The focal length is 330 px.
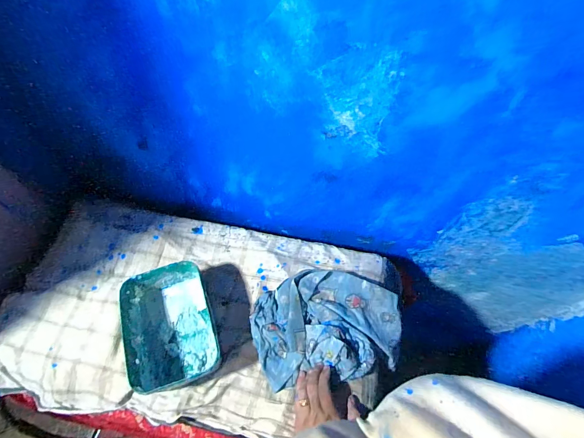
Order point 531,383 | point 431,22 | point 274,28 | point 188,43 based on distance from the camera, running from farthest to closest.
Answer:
point 531,383 > point 188,43 > point 274,28 > point 431,22

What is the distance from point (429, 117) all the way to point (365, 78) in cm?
11.4

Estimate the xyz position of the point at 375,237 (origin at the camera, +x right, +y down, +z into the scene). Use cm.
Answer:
(19.3, 4.3, 77.1)

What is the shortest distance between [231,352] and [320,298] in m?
0.19

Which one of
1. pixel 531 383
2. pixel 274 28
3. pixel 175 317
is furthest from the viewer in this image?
pixel 531 383

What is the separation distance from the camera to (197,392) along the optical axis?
56.8 cm

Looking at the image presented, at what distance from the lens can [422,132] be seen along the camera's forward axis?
1.635 ft

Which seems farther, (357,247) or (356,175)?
(357,247)

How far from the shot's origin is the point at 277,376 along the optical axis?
1.911ft

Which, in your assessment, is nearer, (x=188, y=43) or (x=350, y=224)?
(x=188, y=43)

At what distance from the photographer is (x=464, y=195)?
60.0cm

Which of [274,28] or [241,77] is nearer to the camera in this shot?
[274,28]

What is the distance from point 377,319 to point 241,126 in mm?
430

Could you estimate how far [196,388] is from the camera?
571 millimetres

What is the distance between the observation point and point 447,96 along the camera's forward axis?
0.44 m

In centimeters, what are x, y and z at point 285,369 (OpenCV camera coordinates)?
(-1.1, 26.6, 58.4)

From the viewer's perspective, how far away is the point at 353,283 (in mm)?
640

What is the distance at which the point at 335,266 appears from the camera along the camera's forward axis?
682 millimetres

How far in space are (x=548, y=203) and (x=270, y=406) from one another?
582mm

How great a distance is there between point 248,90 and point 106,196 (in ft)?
1.38

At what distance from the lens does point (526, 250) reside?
68.4 cm

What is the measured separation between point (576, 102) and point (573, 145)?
0.08 metres

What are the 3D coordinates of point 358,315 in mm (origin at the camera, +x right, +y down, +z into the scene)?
(123, 178, 613)
